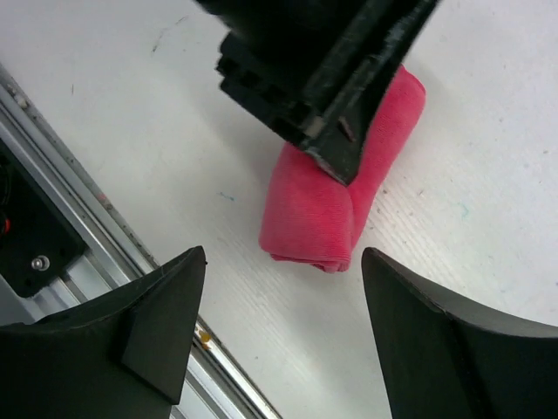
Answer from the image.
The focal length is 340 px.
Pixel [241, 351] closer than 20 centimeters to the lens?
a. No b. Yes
a
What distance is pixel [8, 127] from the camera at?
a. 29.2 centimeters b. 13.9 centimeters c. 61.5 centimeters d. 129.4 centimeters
a
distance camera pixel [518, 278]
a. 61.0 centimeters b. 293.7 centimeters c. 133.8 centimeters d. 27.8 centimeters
d
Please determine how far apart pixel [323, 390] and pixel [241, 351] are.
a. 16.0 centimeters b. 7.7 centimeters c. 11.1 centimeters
b
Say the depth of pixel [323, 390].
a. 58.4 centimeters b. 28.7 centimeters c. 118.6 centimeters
b
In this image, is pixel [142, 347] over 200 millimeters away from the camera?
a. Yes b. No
b
